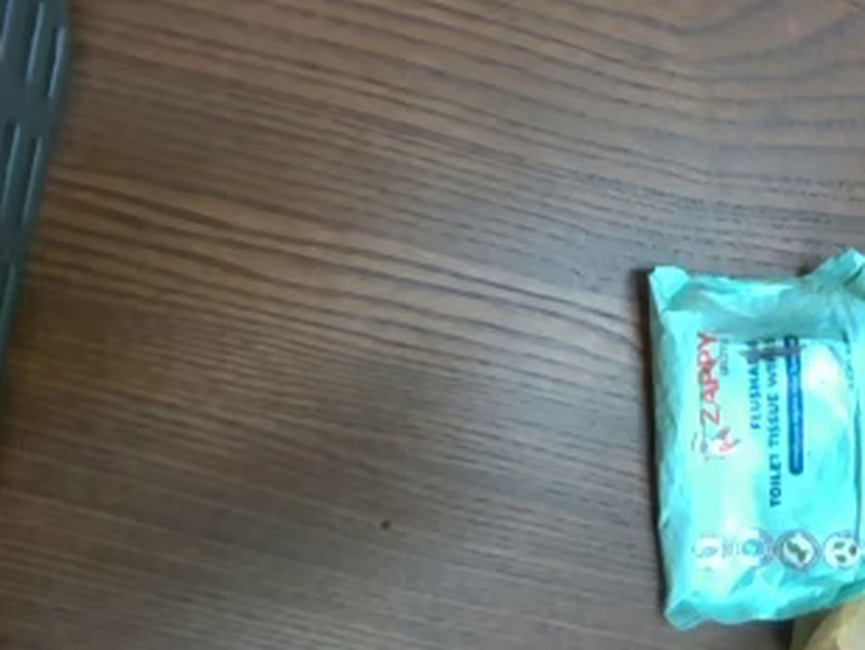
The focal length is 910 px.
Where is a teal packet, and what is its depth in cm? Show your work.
Location: (760, 340)
Edges: (760, 280), (777, 619)
Size in the image = √((777 - 760)² + (619 - 280)²) = 339 px
Physical size ≈ 11.9 cm
Distance from the camera = focal length · physical size / size in the image = 910 · 11.9 / 339 = 31.9 cm
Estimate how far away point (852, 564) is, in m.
0.315
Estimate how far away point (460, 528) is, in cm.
32.6
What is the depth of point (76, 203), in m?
0.302
